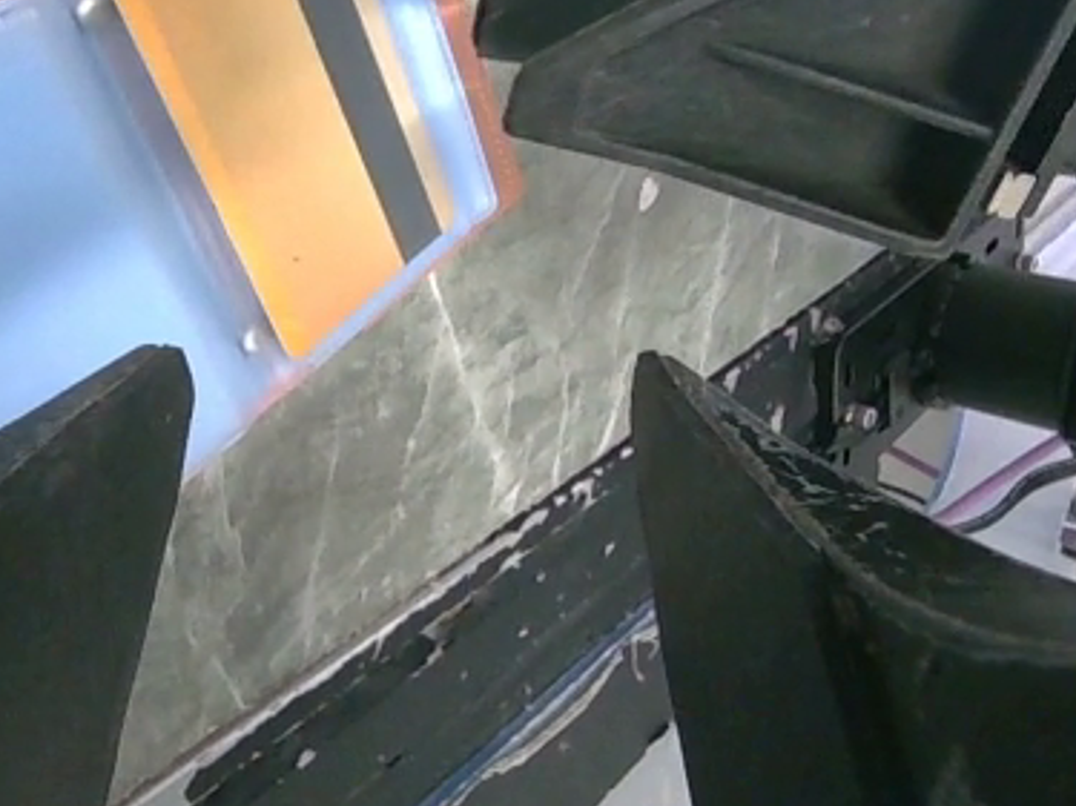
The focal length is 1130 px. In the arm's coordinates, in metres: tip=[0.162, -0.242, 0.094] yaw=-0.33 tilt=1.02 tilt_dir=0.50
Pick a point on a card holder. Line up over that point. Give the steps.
Card holder: at (81, 164)
Spot straight below the gripper: (139, 290)
Offset right in the picture ≈ -0.009 m
Offset up in the picture ≈ 0.024 m
Picture right, in the arm's axes = (cos(yaw), sin(yaw)) = (cos(-0.33), sin(-0.33)) = (0.946, -0.324)
Picture up, in the arm's axes = (-sin(yaw), cos(yaw)) = (0.324, 0.946)
Move = offset right × picture right + offset up × picture up = -0.009 × (0.946, -0.324) + 0.024 × (0.324, 0.946) = (-0.001, 0.026) m
New position = tip + move = (0.162, -0.242) + (-0.001, 0.026) = (0.161, -0.216) m
Length of the move = √((-0.001)² + 0.026²) = 0.026 m
Lined up already (within 0.02 m)? 0.026 ≥ 0.02, so no
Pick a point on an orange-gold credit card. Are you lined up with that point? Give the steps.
Orange-gold credit card: at (259, 27)
Spot straight below the gripper: (139, 290)
Offset right in the picture ≈ 0.027 m
Offset up in the picture ≈ 0.047 m
Picture right, in the arm's axes = (cos(yaw), sin(yaw)) = (cos(-0.33), sin(-0.33)) = (0.946, -0.324)
Picture up, in the arm's axes = (-sin(yaw), cos(yaw)) = (0.324, 0.946)
Move = offset right × picture right + offset up × picture up = 0.027 × (0.946, -0.324) + 0.047 × (0.324, 0.946) = (0.041, 0.036) m
New position = tip + move = (0.162, -0.242) + (0.041, 0.036) = (0.203, -0.206) m
Length of the move = √(0.041² + 0.036²) = 0.055 m
Lined up (within 0.02 m)? 0.055 ≥ 0.02, so no
